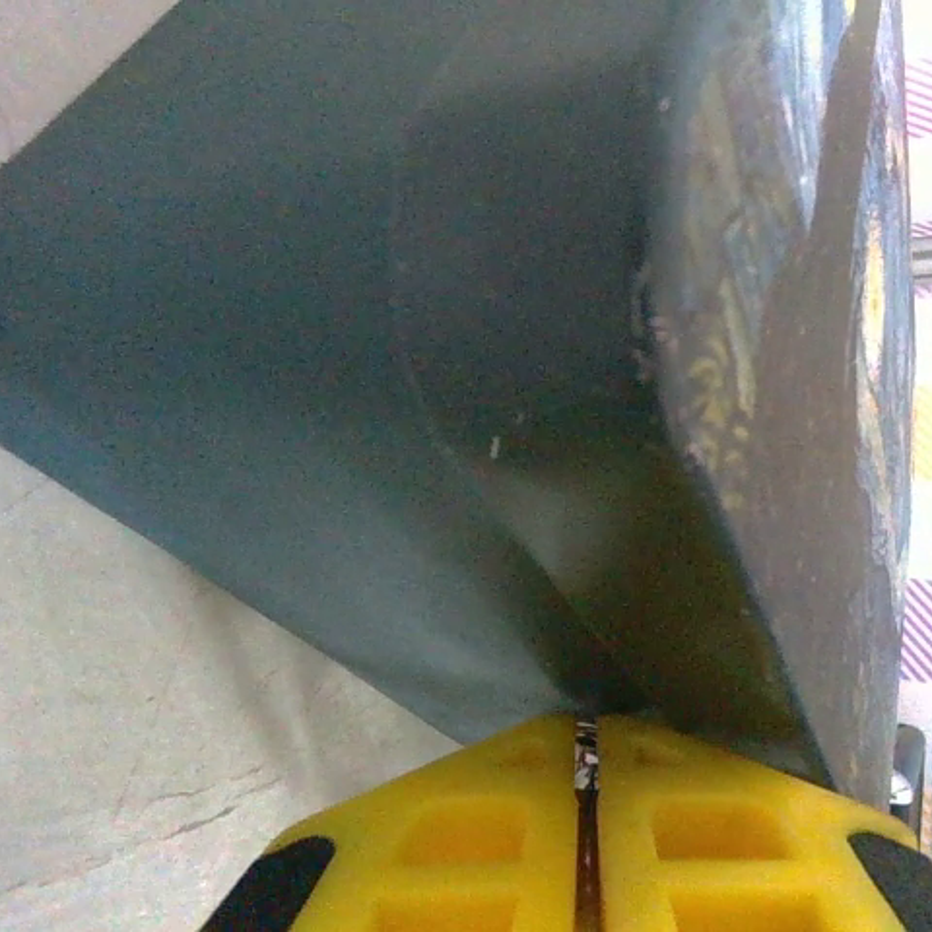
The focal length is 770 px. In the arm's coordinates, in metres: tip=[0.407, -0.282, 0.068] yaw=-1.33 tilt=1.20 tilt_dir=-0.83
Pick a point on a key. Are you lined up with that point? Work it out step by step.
Key: at (587, 758)
Where the gripper would land if it went straight down: (296, 710)
Gap right in the picture ≈ -0.013 m, after correcting for the viewing angle (in raw pixels, the point is right of the landing spot)
Gap up in the picture ≈ 0.005 m, after correcting for the viewing angle (in raw pixels, the point is below the landing spot)
Picture right, in the arm's axes = (cos(yaw), sin(yaw)) = (cos(-1.33), sin(-1.33)) = (0.238, -0.971)
Picture up, in the arm's axes = (-sin(yaw), cos(yaw)) = (0.971, 0.238)
Move = gap right × picture right + gap up × picture up = -0.013 × (0.238, -0.971) + 0.005 × (0.971, 0.238) = (0.002, 0.014) m
Goal = tip + move = (0.407, -0.282) + (0.002, 0.014) = (0.409, -0.268) m
Length of the move = √(0.002² + 0.014²) = 0.014 m
Lined up (within 0.02 m)? 0.014 < 0.02, so yes
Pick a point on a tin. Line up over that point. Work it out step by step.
Tin: at (554, 350)
Where the gripper would land if it went straight down: (296, 710)
Gap right in the picture ≈ -0.043 m, after correcting for the viewing angle (in raw pixels, the point is right of the landing spot)
Gap up in the picture ≈ 0.043 m
Picture right, in the arm's axes = (cos(yaw), sin(yaw)) = (cos(-1.33), sin(-1.33)) = (0.238, -0.971)
Picture up, in the arm's axes = (-sin(yaw), cos(yaw)) = (0.971, 0.238)
Move = gap right × picture right + gap up × picture up = -0.043 × (0.238, -0.971) + 0.043 × (0.971, 0.238) = (0.032, 0.052) m
Goal = tip + move = (0.407, -0.282) + (0.032, 0.052) = (0.439, -0.230) m
Length of the move = √(0.032² + 0.052²) = 0.061 m
Lined up before moving (within 0.02 m)? 0.061 ≥ 0.02, so no
